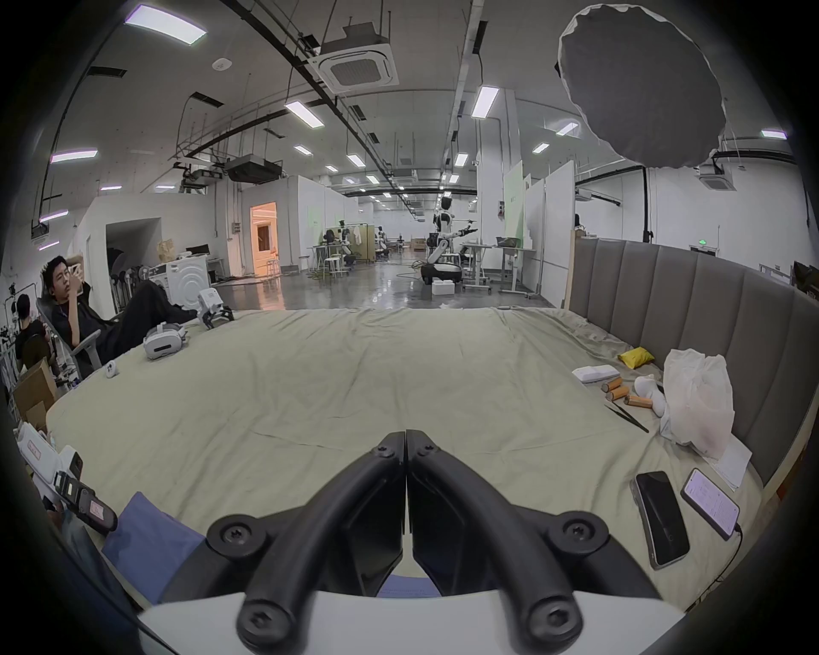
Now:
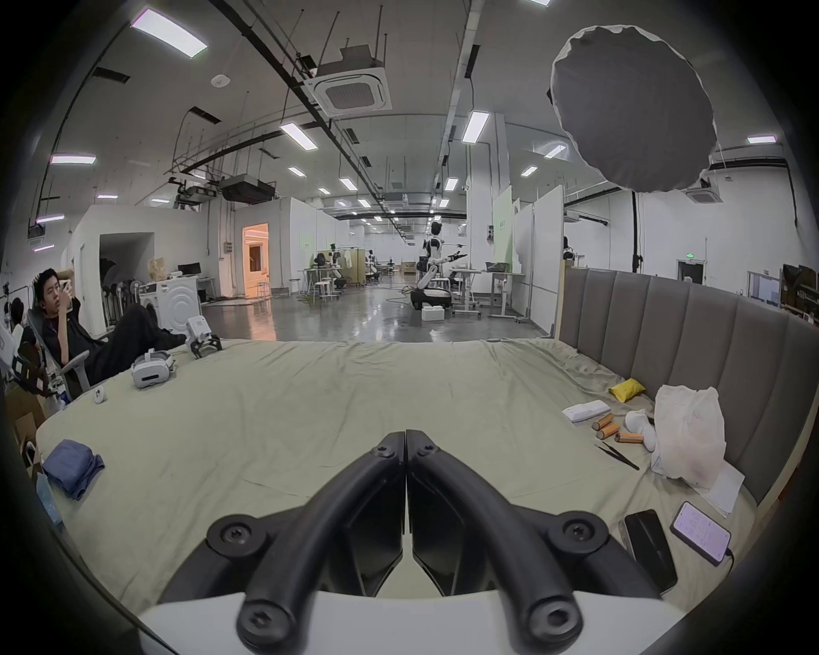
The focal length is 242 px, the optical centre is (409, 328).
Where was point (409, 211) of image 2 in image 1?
[419, 187]
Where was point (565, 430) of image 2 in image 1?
[575, 389]
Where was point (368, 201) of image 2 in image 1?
[377, 177]
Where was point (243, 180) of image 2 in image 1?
[249, 160]
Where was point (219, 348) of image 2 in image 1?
[231, 319]
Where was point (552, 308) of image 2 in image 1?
[563, 284]
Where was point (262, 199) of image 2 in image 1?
[269, 178]
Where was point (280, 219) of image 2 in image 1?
[288, 198]
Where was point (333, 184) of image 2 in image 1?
[340, 161]
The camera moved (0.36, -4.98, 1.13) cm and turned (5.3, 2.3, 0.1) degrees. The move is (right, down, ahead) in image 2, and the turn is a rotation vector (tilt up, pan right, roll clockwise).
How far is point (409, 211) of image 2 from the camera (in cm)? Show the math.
Match in image 1: (419, 187)
Lens distortion: too large to triangulate
Estimated depth ≈ 696.5 cm
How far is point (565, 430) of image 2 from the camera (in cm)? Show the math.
Match in image 1: (575, 389)
Lens distortion: too large to triangulate
Estimated depth ≈ 43.6 cm
